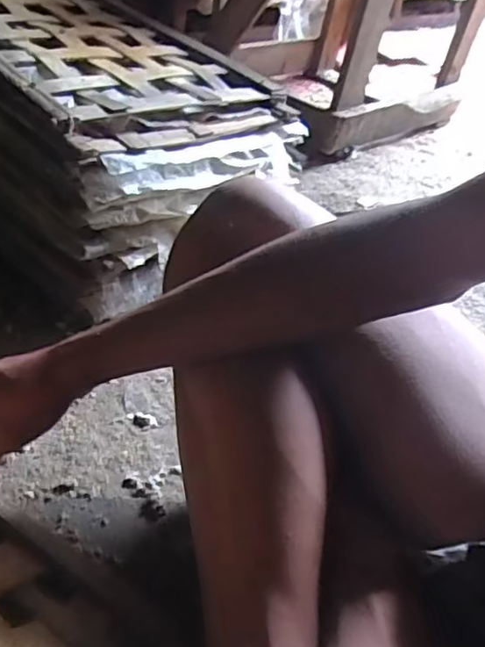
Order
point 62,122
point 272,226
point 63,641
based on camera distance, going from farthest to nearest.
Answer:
point 62,122 > point 272,226 > point 63,641

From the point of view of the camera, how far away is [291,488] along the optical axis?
37.7cm

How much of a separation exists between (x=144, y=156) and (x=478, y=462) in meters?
0.422

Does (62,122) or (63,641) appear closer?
(63,641)

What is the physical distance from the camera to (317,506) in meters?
0.375

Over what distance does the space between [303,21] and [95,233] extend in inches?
52.11

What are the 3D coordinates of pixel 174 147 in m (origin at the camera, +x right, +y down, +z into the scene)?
(-0.075, -0.186, 0.648)

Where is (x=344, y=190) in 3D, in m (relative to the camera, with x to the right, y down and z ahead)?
(0.174, -0.230, 1.099)

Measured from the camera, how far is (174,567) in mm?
449

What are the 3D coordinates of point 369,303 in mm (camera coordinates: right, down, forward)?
(77, -11, 385)

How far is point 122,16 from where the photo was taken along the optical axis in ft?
2.909

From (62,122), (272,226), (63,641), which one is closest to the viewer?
(63,641)

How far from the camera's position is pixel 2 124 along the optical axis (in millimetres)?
631

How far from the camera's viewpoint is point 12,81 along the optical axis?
2.012ft

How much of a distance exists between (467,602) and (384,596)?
0.162 feet

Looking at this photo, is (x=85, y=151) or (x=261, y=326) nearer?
(x=261, y=326)

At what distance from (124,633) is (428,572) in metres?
0.202

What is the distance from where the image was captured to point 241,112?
0.730 m

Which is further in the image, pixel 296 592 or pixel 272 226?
pixel 272 226

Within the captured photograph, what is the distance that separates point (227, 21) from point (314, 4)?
657mm

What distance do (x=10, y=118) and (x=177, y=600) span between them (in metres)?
0.495

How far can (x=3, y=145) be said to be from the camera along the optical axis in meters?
0.649

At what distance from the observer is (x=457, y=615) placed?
357 millimetres
